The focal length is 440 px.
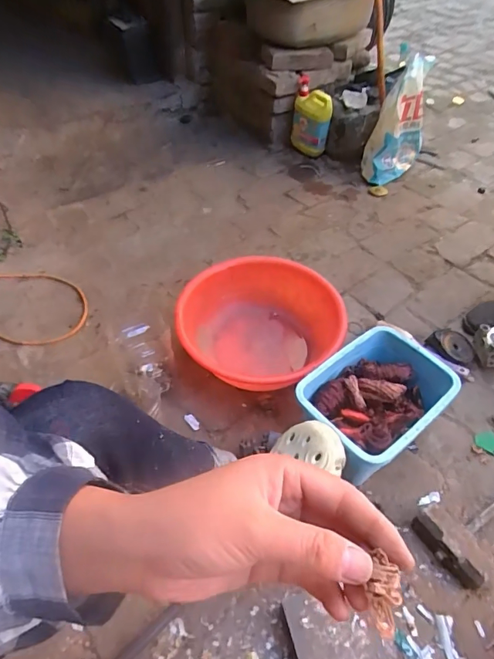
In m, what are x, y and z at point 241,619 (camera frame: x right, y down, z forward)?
(-0.008, 0.438, 0.670)

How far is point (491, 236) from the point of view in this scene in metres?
1.221

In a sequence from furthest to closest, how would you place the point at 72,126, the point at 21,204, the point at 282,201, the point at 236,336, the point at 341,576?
the point at 72,126
the point at 21,204
the point at 282,201
the point at 236,336
the point at 341,576

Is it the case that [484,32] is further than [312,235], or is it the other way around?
[484,32]

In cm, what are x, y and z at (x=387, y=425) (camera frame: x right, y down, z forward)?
(23.8, 16.3, 75.2)

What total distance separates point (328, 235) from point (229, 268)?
38.1 cm

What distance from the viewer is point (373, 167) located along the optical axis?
4.606 feet

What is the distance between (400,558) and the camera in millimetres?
214

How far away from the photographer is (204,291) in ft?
3.506

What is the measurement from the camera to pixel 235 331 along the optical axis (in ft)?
3.415

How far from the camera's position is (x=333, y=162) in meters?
1.518

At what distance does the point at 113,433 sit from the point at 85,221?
48.70 inches

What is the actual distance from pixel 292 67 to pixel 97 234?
841 millimetres

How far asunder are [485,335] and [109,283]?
3.069ft

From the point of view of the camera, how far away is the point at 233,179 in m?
1.518

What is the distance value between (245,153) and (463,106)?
3.075ft

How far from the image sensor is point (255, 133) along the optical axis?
1645 millimetres

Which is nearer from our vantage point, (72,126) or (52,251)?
(52,251)

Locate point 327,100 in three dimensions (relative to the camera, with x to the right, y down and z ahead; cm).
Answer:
(25.4, -72.0, 139.4)

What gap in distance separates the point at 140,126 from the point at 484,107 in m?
1.364

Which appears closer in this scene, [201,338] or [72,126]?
[201,338]

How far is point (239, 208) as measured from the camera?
1401 millimetres

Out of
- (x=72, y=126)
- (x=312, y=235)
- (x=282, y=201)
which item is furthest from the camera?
(x=72, y=126)
